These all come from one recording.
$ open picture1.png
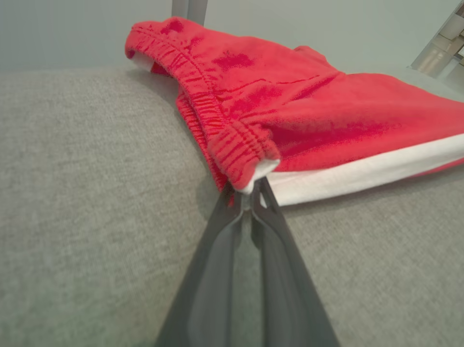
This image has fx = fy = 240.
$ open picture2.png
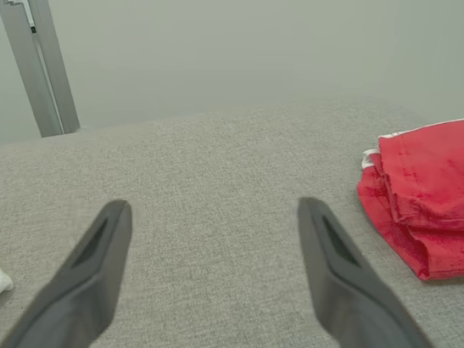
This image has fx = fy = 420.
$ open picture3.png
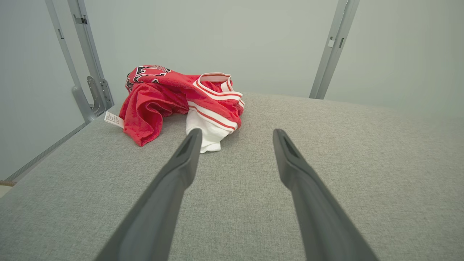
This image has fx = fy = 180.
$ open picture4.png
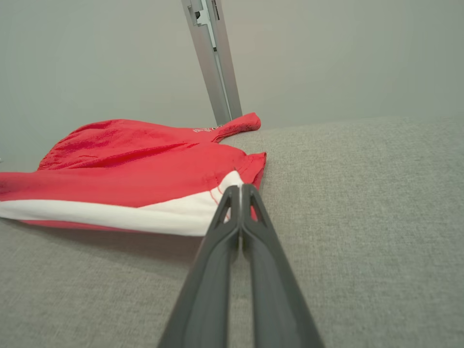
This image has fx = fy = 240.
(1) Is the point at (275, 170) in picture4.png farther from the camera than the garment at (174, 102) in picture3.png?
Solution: no
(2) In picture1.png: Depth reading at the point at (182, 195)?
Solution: 0.103 m
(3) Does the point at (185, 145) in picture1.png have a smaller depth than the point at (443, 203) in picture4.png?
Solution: yes
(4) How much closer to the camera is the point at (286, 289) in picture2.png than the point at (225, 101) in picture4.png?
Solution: 0.313 m
